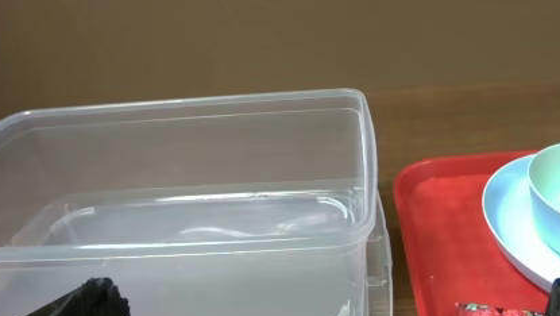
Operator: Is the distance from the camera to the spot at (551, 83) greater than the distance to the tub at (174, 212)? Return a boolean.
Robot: True
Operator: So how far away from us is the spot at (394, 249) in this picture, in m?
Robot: 0.34
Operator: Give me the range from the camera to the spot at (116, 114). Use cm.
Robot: 40
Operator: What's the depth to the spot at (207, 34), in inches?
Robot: 23
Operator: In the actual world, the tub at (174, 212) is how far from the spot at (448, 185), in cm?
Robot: 25
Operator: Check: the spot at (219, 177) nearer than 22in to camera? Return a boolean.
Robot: True
